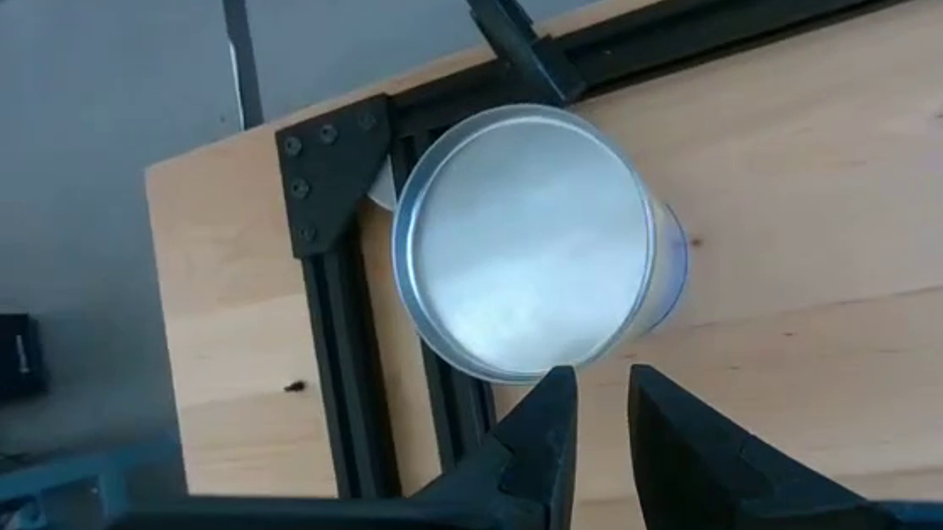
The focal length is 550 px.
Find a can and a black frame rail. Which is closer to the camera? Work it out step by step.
Can: at (539, 248), depth ≈ 13.3 cm
Black frame rail: at (723, 17), depth ≈ 19.8 cm
Compare the depths: 13.3 < 19.8
Closer: can
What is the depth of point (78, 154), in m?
1.60
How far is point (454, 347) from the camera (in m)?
0.14
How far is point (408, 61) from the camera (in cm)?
118.6
